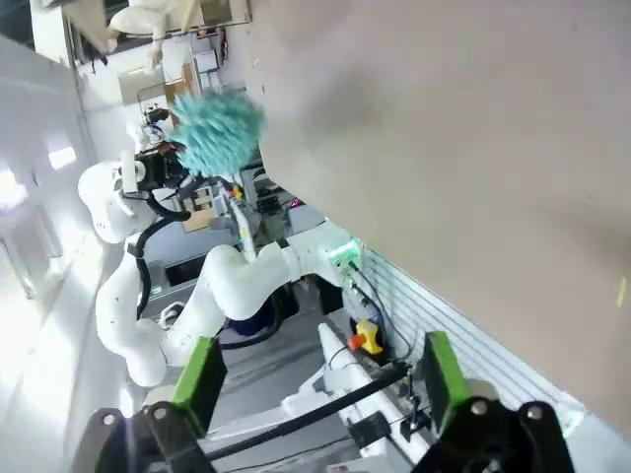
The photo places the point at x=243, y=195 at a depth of 226.8cm.
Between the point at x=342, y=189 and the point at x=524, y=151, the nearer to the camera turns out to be the point at x=524, y=151.
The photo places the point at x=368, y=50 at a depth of 37.3cm.
